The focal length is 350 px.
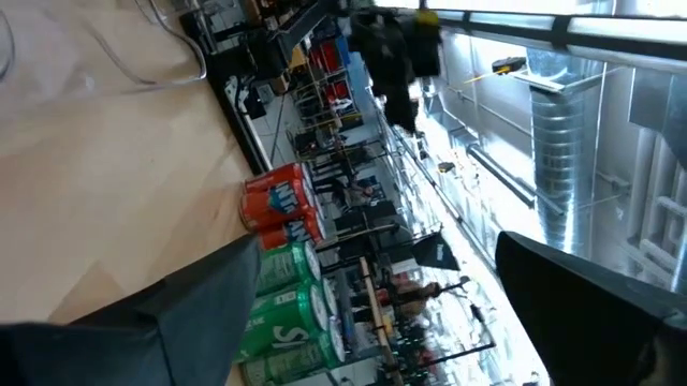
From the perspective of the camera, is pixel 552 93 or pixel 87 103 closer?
pixel 87 103

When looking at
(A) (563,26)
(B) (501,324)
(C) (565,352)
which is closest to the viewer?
(C) (565,352)

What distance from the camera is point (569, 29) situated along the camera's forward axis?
8.432ft

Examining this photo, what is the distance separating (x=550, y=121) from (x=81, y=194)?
350.1 cm

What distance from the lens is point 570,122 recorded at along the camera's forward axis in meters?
2.986

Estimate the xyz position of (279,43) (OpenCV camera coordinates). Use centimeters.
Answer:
(-11.5, -28.9, 66.3)

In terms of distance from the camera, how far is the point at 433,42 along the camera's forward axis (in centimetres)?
55.0

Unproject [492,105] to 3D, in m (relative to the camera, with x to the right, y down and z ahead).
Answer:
(1.890, -1.113, 4.325)

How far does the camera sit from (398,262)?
3474mm

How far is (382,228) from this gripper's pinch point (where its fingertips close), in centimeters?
363.1

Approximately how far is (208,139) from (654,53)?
263.4cm

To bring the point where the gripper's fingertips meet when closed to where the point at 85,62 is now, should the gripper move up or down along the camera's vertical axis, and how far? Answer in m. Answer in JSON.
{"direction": "up", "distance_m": 0.149}

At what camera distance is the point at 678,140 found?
2096 millimetres

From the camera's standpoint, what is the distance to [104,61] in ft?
1.223

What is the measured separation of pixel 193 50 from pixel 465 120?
16.016 feet

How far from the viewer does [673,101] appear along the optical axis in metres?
2.078

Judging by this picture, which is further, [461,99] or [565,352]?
[461,99]

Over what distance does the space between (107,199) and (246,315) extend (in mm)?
286

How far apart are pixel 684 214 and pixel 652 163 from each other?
43.7 centimetres

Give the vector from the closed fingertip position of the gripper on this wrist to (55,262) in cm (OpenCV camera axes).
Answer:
(-21.2, 2.9, 13.6)

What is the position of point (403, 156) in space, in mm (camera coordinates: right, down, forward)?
(915, -568, 5082)

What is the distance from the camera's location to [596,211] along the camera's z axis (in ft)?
10.856

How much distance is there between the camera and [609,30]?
2294mm

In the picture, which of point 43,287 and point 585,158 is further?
point 585,158

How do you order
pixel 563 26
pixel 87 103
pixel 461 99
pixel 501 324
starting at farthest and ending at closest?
pixel 461 99, pixel 501 324, pixel 563 26, pixel 87 103

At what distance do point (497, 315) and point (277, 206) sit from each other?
437.2cm

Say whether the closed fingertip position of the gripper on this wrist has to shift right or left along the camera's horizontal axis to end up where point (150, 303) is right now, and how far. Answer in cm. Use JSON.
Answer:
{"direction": "left", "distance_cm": 4.6}
